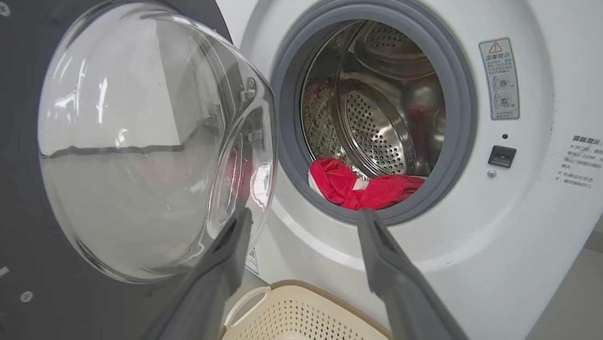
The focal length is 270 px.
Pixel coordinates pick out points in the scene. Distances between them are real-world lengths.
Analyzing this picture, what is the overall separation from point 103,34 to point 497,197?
15.99 inches

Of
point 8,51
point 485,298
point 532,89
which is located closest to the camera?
point 8,51

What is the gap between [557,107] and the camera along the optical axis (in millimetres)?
239

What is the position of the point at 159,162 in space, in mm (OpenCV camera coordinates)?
(-123, -7, 228)

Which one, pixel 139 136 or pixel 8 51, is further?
pixel 139 136

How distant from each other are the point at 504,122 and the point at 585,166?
8.0 centimetres

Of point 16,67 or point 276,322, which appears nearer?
point 16,67

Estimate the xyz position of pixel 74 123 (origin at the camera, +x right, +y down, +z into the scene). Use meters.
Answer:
(-0.153, -0.031, 0.175)

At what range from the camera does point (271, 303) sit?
52.1cm

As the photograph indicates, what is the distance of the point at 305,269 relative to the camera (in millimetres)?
542

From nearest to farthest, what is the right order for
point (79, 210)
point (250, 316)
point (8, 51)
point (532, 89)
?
point (8, 51) → point (79, 210) → point (532, 89) → point (250, 316)

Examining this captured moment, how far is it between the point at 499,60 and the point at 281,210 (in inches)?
16.25

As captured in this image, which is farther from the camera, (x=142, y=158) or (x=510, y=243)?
(x=510, y=243)

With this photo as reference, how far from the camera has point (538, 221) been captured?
27.0 cm

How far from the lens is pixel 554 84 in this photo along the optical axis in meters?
0.24

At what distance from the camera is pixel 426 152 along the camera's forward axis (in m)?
0.68

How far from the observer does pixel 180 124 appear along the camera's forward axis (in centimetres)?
24.9

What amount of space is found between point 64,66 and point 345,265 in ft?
1.45

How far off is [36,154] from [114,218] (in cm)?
6.5

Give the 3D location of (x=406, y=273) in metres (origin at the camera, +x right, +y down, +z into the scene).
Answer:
(0.028, 0.028, 0.071)

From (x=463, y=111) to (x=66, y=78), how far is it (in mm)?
358

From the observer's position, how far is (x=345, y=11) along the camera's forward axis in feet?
1.16

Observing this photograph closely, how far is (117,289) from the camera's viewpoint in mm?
208
